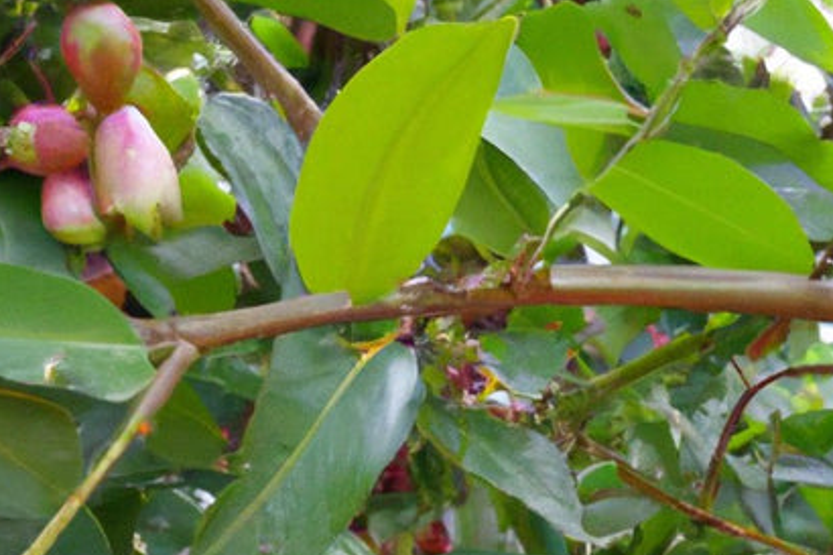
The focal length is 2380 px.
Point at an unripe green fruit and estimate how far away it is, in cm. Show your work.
Pixel: (102, 51)
Edges: (90, 5), (112, 110)
Apparent size = sqrt((112 - 90)**2 + (110 - 5)**2) = 107 px
Actual size ~ 2.1 cm
Distance = focal length * actual size / apparent size = 2380 * 2.1 / 107 = 46.7 cm
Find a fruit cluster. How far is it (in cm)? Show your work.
Pixel: (116, 141)
Edges: (68, 15), (153, 238)
Apparent size = sqrt((153 - 68)**2 + (238 - 15)**2) = 239 px
Actual size ~ 4.5 cm
Distance = focal length * actual size / apparent size = 2380 * 4.5 / 239 = 44.8 cm
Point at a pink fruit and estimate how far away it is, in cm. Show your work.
Pixel: (135, 173)
Edges: (112, 112), (157, 236)
Apparent size = sqrt((157 - 112)**2 + (236 - 112)**2) = 132 px
Actual size ~ 2.5 cm
Distance = focal length * actual size / apparent size = 2380 * 2.5 / 132 = 45.1 cm
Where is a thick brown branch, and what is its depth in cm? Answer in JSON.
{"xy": [706, 299], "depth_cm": 45.9}
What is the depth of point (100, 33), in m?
0.452
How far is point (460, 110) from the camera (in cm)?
40.3
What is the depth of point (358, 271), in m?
0.428
